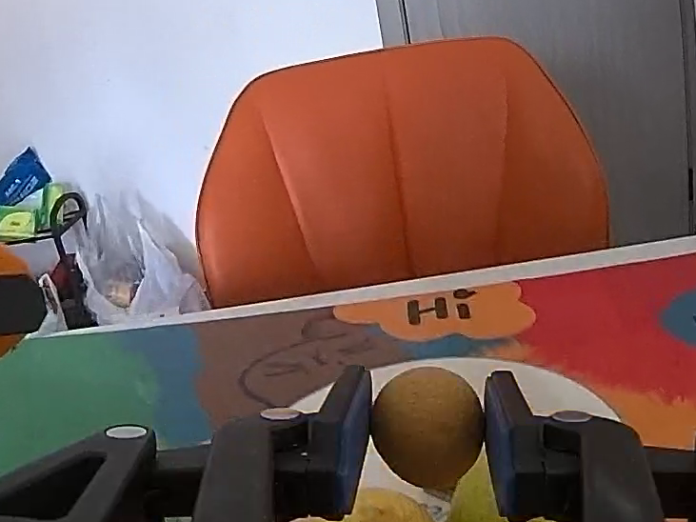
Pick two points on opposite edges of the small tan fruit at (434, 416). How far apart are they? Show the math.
True span ≈ 2.0 cm
Endpoints: (391, 469), (464, 381)
Apparent span = √((464 - 391)² + (469 - 381)²) = 114 px
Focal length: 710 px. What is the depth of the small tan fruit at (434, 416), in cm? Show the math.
Depth = focal length · true span / apparent span = 710 · 2.0 / 114 = 12.5 cm
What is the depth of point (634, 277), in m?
0.565
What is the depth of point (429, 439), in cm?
11.5
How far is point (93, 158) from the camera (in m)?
1.997
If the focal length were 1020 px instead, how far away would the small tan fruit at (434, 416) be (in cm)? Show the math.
Depth = focal length · true span / apparent span = 1020 · 2.0 / 114 = 17.9 cm
